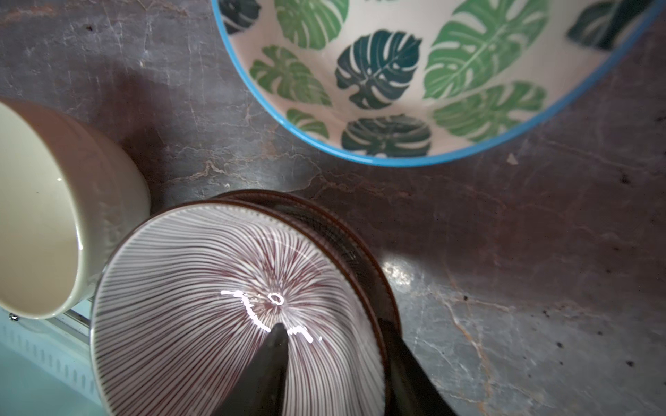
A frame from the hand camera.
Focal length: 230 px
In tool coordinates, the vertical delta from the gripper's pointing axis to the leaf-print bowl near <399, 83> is 9 cm up.
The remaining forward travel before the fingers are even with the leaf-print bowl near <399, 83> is 5 cm.
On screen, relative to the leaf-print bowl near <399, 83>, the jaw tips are lower.
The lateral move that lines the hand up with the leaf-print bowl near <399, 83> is 3 cm to the right.
